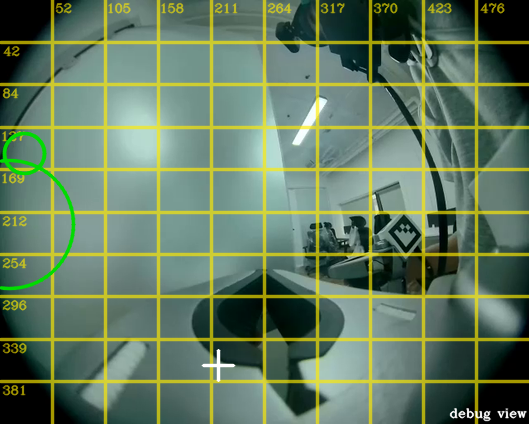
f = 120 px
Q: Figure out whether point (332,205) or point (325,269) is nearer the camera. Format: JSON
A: {"answer": "point (325,269)"}
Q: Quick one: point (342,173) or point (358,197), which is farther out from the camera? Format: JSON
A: {"answer": "point (342,173)"}
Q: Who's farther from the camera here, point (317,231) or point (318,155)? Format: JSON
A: {"answer": "point (318,155)"}
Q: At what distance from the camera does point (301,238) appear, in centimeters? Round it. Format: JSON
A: {"answer_cm": 341}
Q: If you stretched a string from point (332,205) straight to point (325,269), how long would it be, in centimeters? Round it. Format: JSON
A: {"answer_cm": 208}
